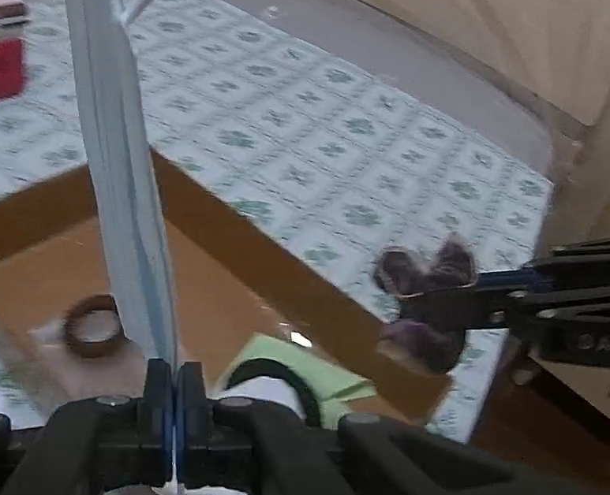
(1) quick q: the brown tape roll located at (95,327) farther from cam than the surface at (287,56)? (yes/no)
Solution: No
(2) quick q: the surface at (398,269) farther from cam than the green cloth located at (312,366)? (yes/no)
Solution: No
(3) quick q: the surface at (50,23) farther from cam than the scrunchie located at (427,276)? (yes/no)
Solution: Yes
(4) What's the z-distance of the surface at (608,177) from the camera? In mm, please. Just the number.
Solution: 1222
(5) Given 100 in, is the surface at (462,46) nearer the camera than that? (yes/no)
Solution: Yes
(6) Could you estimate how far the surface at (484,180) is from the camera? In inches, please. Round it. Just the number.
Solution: 33
